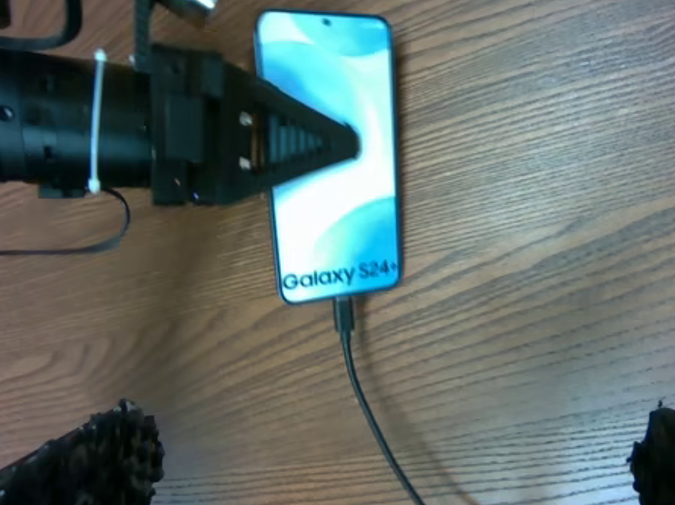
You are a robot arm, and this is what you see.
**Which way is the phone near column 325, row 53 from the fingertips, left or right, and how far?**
4.5 cm left

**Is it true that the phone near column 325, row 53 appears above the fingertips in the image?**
yes

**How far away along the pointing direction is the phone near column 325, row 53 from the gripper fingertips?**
21.1 cm

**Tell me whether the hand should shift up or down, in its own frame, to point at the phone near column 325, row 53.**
up

